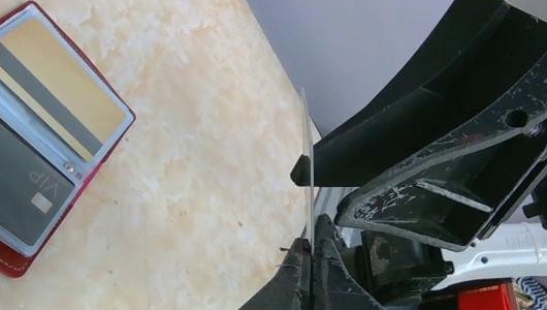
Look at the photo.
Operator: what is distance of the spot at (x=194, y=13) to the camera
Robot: around 504 millimeters
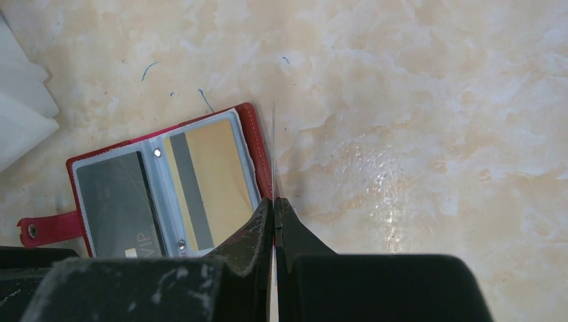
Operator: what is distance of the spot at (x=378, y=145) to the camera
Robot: around 202 millimeters
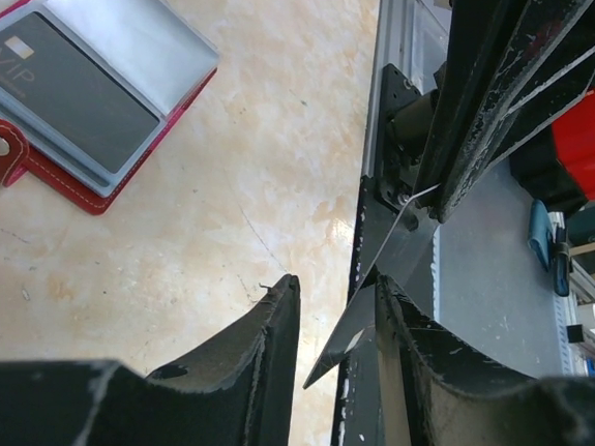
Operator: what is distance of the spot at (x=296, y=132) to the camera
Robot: around 399 millimeters
